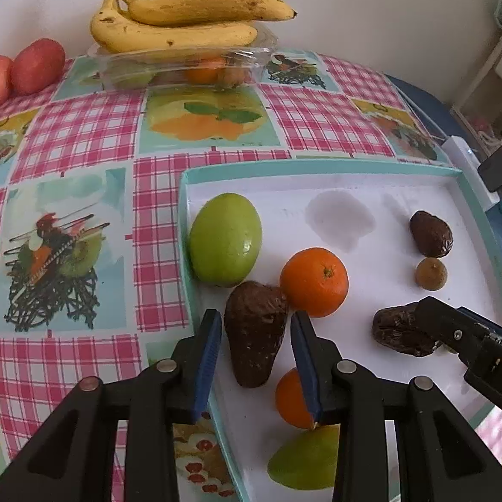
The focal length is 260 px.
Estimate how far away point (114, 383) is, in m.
0.071
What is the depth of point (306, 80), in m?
0.280
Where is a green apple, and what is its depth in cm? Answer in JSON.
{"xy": [226, 234], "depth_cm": 12.7}
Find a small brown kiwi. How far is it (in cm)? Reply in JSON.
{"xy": [430, 273], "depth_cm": 16.2}
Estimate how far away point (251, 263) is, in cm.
13.5
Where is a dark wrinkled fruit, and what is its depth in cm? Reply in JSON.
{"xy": [394, 331], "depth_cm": 14.0}
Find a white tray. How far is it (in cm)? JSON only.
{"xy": [380, 263], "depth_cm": 17.7}
